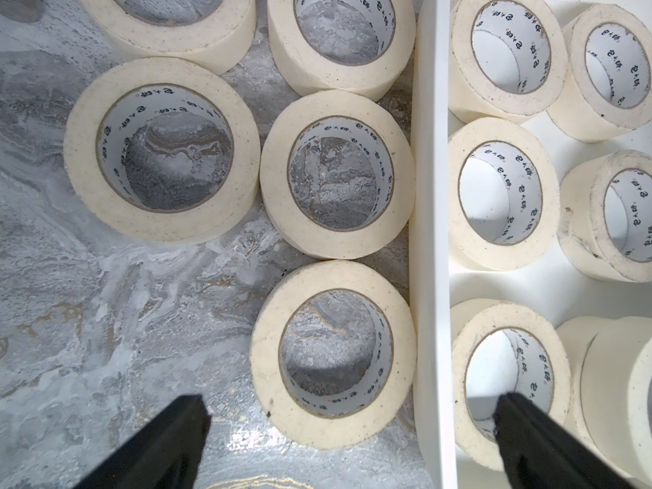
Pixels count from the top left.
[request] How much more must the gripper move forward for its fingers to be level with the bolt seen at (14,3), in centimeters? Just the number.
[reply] 18.9
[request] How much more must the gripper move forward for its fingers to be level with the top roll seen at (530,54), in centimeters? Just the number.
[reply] 27.6
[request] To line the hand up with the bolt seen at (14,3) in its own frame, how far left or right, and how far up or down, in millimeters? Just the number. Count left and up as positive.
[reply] 222, 121
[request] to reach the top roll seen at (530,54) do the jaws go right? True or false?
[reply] true
